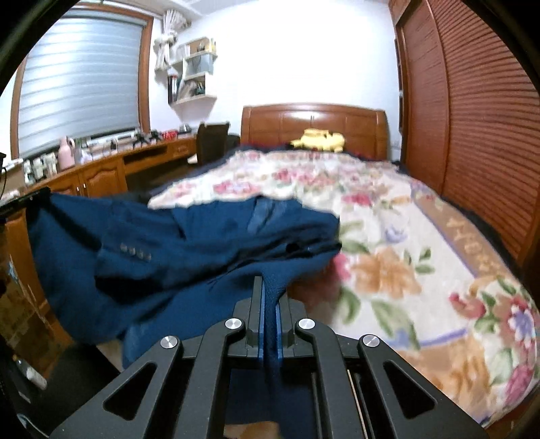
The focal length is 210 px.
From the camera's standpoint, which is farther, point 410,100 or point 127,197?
point 410,100

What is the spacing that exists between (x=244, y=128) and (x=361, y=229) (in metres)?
1.783

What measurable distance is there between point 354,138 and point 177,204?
157.6cm

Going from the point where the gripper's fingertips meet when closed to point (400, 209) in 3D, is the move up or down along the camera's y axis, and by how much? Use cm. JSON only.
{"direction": "up", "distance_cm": 10.3}

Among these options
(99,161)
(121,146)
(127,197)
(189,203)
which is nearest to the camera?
(127,197)

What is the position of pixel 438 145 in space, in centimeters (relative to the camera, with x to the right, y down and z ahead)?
(91.4, -45.4, 77.8)

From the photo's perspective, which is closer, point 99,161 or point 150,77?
point 99,161

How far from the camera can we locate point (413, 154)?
1.149 m

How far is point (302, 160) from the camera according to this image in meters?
1.472

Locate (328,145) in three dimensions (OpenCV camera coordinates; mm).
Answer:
(473, -671, 1528)

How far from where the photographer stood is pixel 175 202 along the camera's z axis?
73.8 cm

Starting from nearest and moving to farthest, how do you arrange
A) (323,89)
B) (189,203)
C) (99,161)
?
1. (189,203)
2. (99,161)
3. (323,89)

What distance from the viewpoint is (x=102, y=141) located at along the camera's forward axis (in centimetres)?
124.7

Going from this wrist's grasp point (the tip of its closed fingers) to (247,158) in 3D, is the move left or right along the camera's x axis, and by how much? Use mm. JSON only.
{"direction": "left", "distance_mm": 170}

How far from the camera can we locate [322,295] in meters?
0.304

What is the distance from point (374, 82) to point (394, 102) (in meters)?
0.268

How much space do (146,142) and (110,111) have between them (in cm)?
53.3

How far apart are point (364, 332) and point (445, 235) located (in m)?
0.397

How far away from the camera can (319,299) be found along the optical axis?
0.978 ft

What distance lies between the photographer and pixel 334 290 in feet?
1.030

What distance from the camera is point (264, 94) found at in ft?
5.793

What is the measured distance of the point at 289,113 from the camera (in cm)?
173.4

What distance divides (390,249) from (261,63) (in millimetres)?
2133

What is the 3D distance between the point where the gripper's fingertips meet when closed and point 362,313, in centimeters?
20.3

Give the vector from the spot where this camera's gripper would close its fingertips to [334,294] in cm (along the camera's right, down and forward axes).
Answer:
(10.2, 6.5, 17.7)

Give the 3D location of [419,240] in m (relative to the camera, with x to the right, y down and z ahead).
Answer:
(0.377, 0.028, 0.424)
